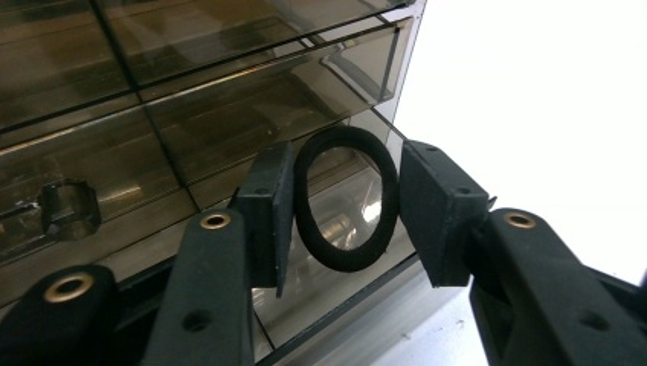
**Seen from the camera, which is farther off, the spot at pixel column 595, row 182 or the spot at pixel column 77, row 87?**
I think the spot at pixel column 595, row 182.

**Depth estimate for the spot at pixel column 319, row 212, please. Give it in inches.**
Estimated at 5.3 inches.

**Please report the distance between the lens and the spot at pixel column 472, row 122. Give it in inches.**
Looks like 6.9 inches.

